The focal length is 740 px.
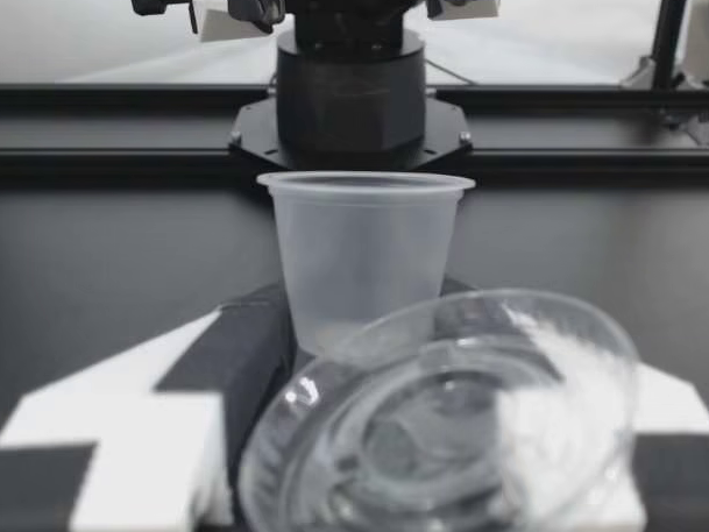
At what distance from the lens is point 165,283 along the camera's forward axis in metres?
0.473

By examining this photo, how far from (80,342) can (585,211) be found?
0.359 m

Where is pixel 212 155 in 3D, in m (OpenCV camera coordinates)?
(-0.117, -0.092, 0.618)

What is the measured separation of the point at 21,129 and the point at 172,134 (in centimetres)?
14.8

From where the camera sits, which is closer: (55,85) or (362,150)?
(362,150)

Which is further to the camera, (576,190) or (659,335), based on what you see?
(576,190)

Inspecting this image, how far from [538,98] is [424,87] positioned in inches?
7.15

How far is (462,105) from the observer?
749 millimetres

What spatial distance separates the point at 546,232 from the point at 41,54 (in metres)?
0.639

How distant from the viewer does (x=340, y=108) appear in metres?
0.577

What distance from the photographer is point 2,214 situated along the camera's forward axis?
1.834ft

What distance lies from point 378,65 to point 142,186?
0.210 m

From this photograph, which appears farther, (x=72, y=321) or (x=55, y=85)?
(x=55, y=85)

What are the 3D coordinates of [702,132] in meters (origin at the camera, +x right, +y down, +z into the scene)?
(0.351, -0.135, 0.737)

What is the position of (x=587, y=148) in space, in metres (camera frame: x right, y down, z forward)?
(0.194, -0.098, 0.613)

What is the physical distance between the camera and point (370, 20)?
1.839 ft

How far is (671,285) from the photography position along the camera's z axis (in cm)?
46.1

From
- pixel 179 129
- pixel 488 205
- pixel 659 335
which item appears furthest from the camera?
pixel 179 129

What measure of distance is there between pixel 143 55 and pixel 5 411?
611 millimetres

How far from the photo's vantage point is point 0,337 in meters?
0.429

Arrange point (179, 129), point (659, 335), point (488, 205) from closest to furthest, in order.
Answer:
point (659, 335) < point (488, 205) < point (179, 129)

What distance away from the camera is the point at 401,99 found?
58.4 centimetres

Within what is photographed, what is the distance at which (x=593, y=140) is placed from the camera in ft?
2.186
